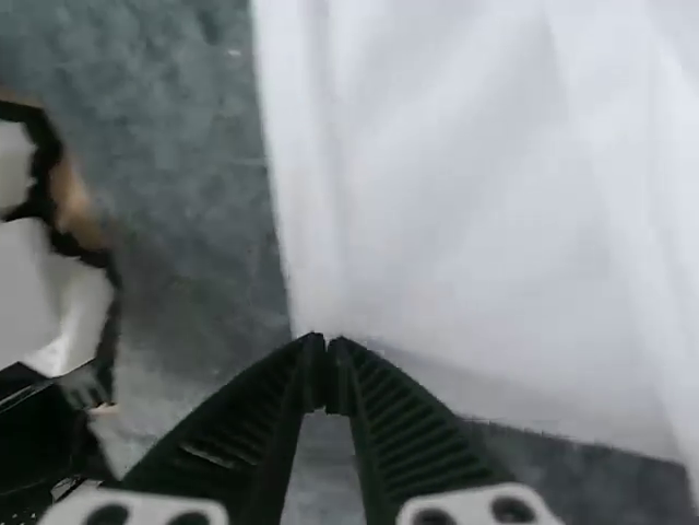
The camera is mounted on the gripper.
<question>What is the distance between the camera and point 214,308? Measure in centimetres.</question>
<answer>About 16.5 cm.</answer>
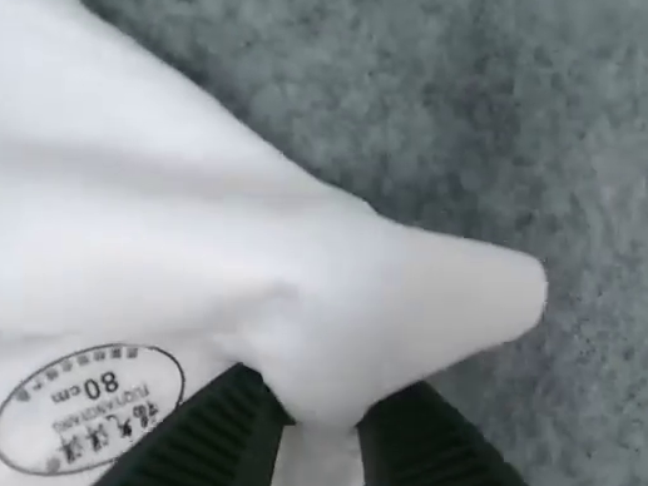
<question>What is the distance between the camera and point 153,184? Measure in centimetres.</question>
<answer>About 10.8 cm.</answer>
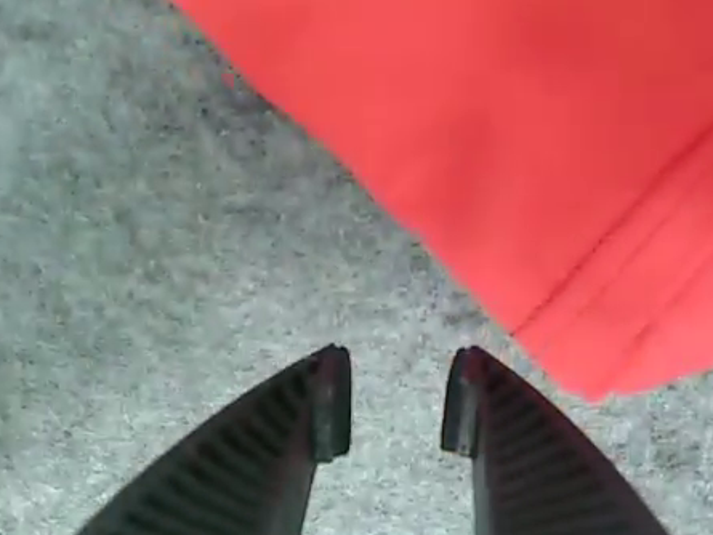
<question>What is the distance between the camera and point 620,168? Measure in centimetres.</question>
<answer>About 14.2 cm.</answer>
